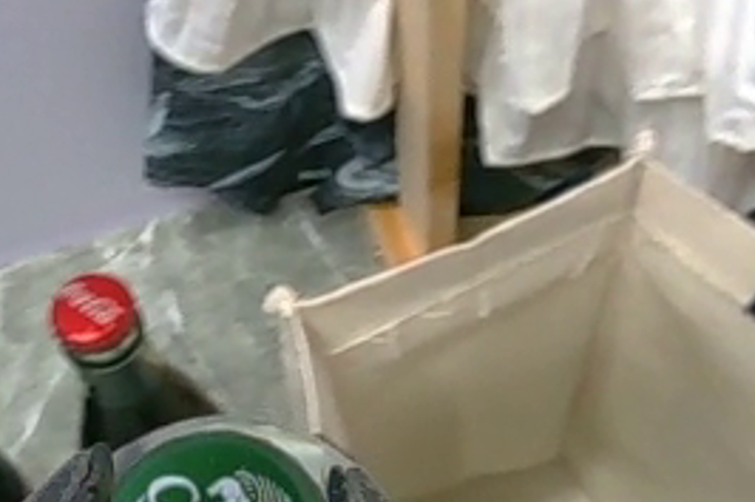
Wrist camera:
- Nearer to camera: the bag at pixel (625, 409), or the red Coca-Cola cap at pixel (95, 316)?
A: the red Coca-Cola cap B: the bag
- A
- 40 millimeters: is the red Coca-Cola cap at pixel (95, 316) wider than that?
A: No B: Yes
- A
- How far would I have to move to get from the red Coca-Cola cap at pixel (95, 316) to the bag at pixel (625, 409) in a straight line?
A: 267 millimeters B: 453 millimeters
- A
